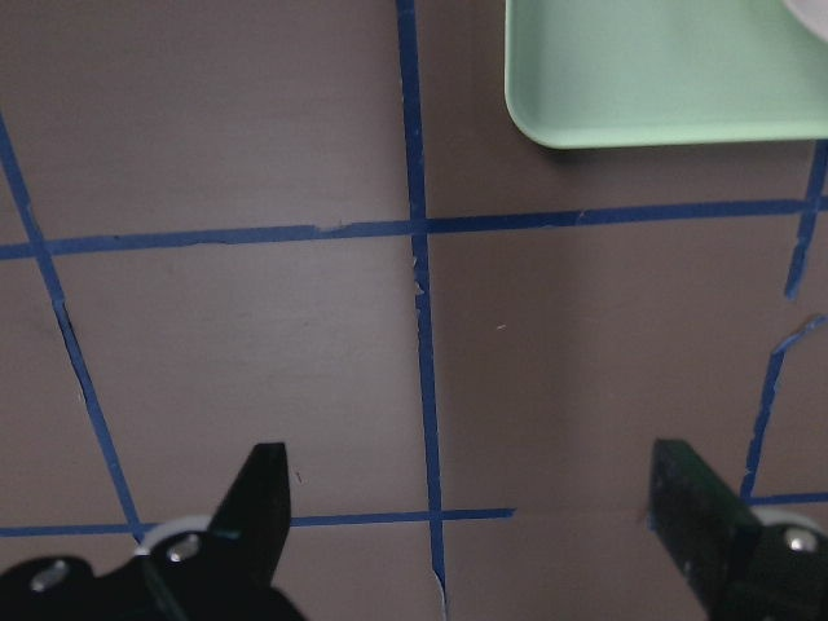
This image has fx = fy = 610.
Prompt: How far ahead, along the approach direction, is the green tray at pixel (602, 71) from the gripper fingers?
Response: About 21.1 cm.

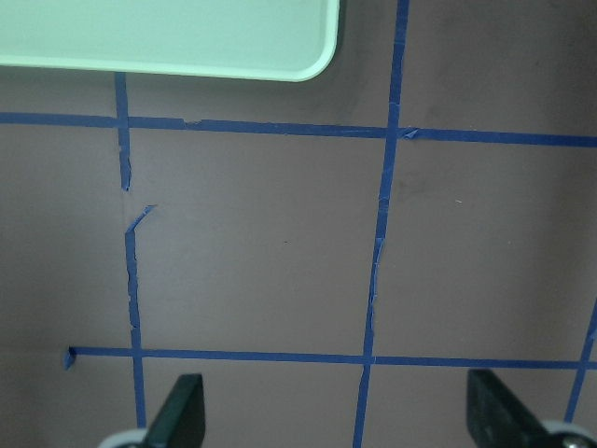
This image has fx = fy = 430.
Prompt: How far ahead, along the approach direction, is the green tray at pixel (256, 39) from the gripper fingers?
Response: About 23.2 cm.

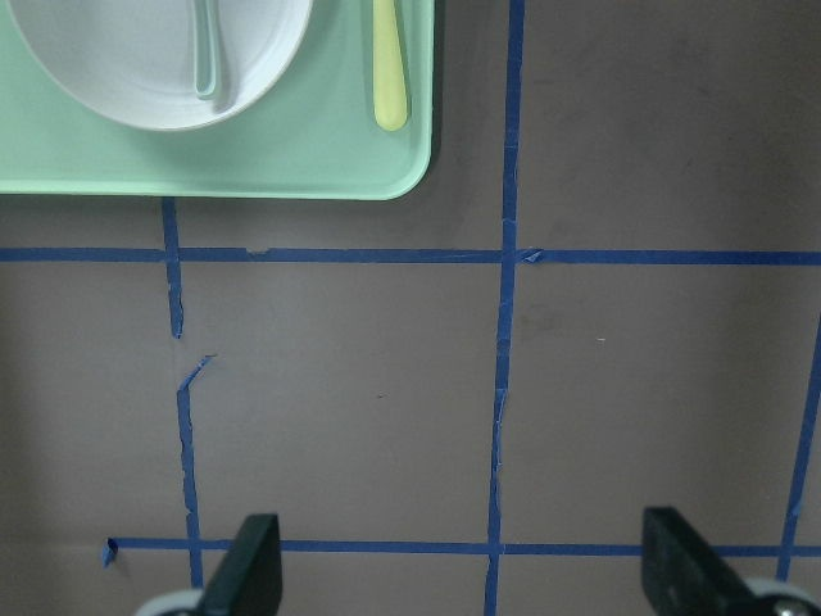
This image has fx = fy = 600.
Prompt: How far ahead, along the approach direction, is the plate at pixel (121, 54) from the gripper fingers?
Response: About 25.7 cm.

